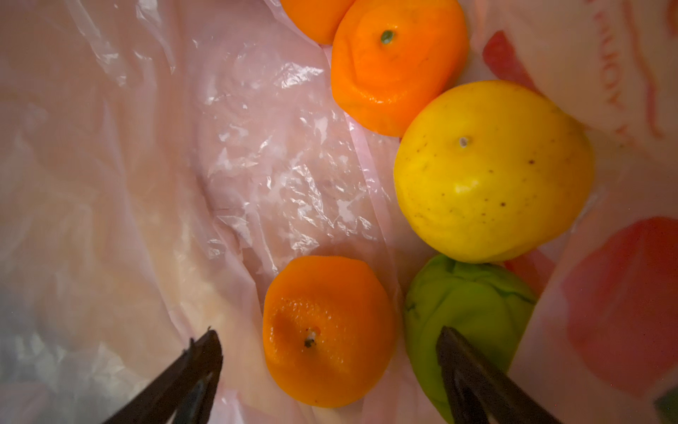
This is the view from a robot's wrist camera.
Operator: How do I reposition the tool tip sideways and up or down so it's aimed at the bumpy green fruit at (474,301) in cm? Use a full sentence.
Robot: Move the gripper 6.1 centimetres to the right and 0.8 centimetres up.
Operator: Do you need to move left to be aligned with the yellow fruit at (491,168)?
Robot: No
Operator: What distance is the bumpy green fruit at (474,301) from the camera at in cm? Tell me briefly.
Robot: Estimated at 10.3 centimetres.
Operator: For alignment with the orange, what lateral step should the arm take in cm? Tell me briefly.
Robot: That's 0.3 centimetres to the left.
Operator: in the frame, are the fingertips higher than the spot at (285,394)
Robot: Yes.
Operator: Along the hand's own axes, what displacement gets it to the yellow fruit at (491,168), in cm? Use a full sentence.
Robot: Move the gripper 5.9 centimetres to the right, 6.0 centimetres up and 2.3 centimetres forward.
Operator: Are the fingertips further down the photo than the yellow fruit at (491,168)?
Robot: Yes.
